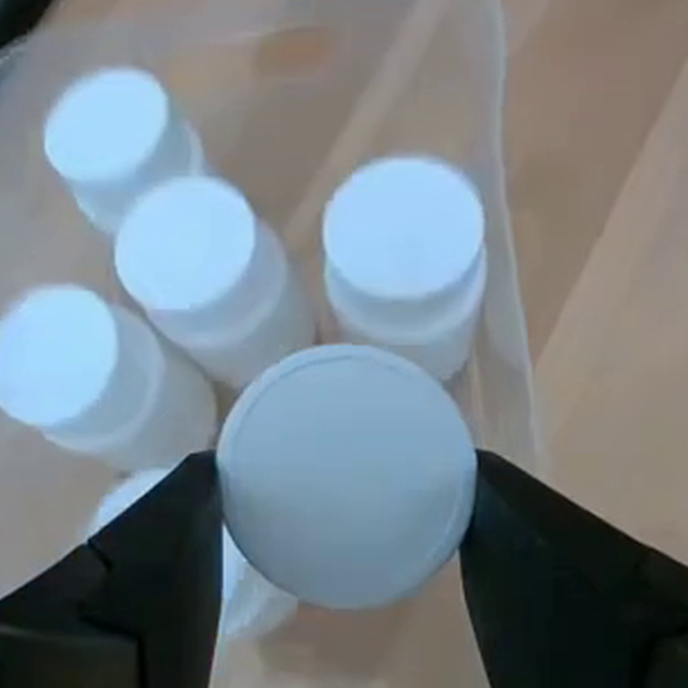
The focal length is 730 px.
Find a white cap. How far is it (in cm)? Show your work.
Location: (346, 445)
Edge pixels: (346, 346), (346, 607)
Size in pixels = 607 - 346 = 261 px
Physical size ≈ 3.6 cm
Depth = focal length * physical size / size in pixels = 730 * 3.6 / 261 = 10.1 cm
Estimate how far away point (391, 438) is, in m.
0.100
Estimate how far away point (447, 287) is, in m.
0.160
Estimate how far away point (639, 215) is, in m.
0.227
